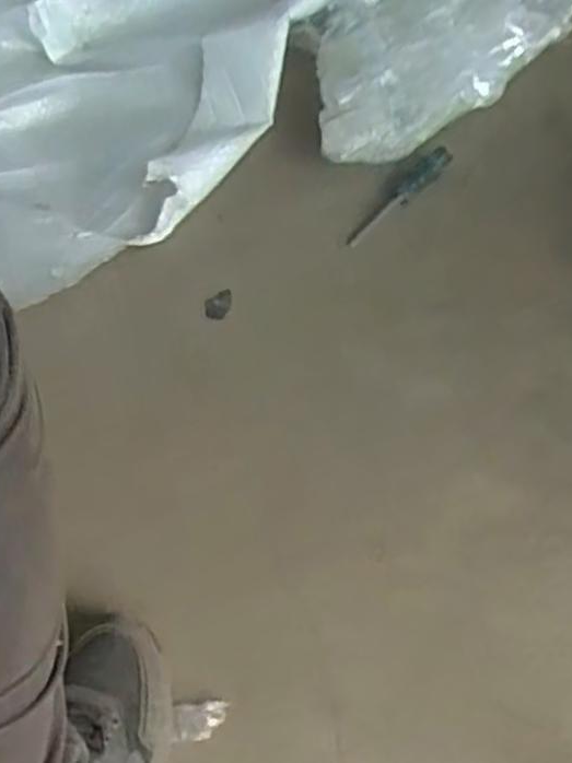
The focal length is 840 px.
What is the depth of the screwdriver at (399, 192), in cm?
102.4
